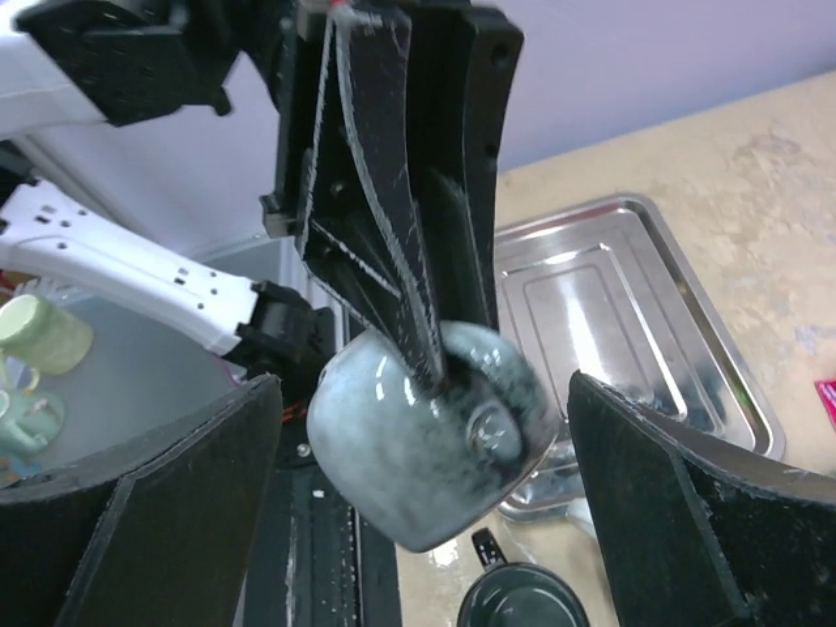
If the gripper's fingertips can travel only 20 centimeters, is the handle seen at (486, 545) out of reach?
Yep.
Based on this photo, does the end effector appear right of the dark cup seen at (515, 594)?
Nope.
